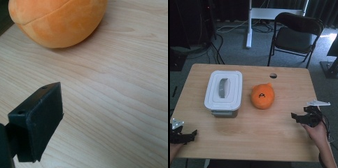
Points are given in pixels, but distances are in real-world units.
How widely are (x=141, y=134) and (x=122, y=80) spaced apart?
2.88 inches

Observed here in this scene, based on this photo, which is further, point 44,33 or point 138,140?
point 44,33

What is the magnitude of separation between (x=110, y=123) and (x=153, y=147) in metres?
0.05

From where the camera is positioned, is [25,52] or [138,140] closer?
[138,140]

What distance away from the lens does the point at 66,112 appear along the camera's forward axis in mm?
201

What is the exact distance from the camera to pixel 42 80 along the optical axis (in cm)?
23.9

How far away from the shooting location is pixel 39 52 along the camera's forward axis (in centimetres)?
27.2

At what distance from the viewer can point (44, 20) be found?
0.19 metres

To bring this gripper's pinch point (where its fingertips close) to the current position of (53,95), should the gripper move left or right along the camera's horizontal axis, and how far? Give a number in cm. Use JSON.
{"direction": "left", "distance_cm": 4.4}

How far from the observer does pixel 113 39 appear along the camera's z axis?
24.3 centimetres

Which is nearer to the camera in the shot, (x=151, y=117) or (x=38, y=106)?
(x=38, y=106)

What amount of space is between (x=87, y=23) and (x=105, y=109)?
0.391 ft

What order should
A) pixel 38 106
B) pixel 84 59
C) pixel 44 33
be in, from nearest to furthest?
pixel 38 106
pixel 44 33
pixel 84 59

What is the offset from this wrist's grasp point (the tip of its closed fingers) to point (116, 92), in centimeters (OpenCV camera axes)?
(1.6, 0.5, 8.5)

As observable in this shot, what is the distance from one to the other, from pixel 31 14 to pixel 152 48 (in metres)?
0.17

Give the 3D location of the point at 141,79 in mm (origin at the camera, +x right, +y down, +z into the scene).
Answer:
(76, -6, 194)

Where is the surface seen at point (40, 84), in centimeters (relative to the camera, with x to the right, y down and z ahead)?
(-6.3, 0.2, 23.6)

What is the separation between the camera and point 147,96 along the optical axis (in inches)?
7.09

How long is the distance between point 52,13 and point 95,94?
112 mm

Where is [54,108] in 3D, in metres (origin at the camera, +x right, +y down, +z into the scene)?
(-0.017, 0.014, 0.091)

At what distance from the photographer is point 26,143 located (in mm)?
70

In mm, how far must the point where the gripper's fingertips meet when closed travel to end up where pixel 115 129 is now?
78

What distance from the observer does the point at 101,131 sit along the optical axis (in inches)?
6.93

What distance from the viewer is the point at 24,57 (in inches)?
10.86

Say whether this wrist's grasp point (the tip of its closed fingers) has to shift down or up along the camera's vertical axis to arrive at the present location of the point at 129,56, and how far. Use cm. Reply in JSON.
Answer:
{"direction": "up", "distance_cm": 4.7}

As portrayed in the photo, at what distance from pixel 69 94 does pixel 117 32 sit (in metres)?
0.13

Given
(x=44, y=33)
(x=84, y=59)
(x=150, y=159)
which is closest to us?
(x=150, y=159)
